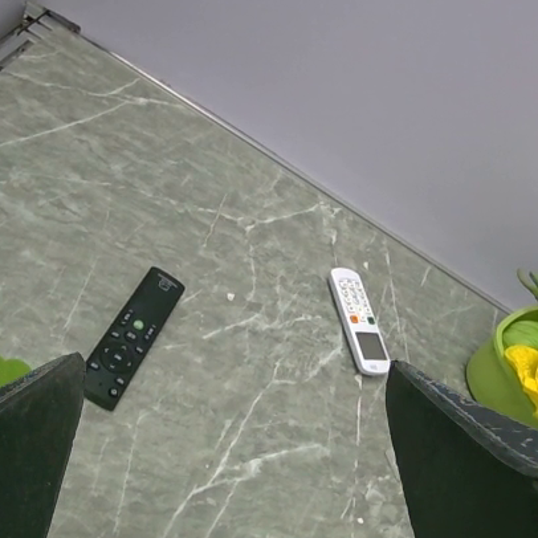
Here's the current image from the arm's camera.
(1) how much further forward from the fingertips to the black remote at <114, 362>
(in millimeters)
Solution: 156
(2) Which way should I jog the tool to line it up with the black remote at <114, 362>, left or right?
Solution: left
